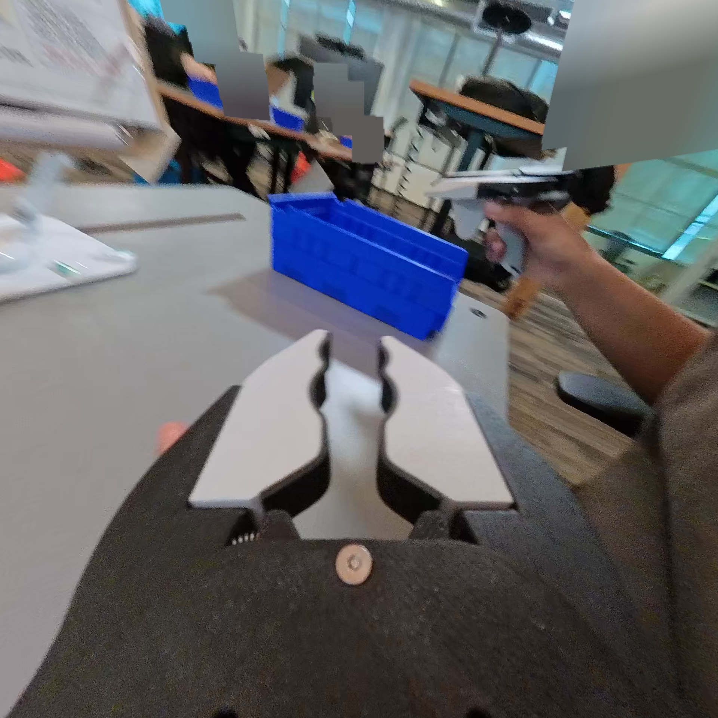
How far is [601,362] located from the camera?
2.613 m

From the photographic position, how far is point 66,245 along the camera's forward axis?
35.7cm

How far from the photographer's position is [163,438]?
0.211m

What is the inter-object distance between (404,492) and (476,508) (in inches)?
0.63

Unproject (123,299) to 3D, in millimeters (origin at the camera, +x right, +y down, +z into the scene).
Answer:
(-250, -63, 320)

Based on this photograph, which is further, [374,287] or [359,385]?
[374,287]

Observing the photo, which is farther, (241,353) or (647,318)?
(647,318)

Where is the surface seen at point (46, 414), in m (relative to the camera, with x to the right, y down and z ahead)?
(-0.212, 0.037, 0.204)

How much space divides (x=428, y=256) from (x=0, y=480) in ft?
1.914

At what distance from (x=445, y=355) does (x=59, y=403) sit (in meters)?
0.405

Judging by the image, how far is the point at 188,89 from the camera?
7.362 ft

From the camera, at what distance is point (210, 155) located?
2.449 m

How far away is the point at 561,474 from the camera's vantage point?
4.511 ft

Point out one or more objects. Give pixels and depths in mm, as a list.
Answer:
- bin [365,264]: 413 mm
- black stool [598,392]: 380 mm

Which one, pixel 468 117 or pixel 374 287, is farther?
pixel 468 117

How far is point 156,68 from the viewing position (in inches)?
90.10

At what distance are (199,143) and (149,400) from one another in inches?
111.36

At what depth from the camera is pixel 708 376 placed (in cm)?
25.2
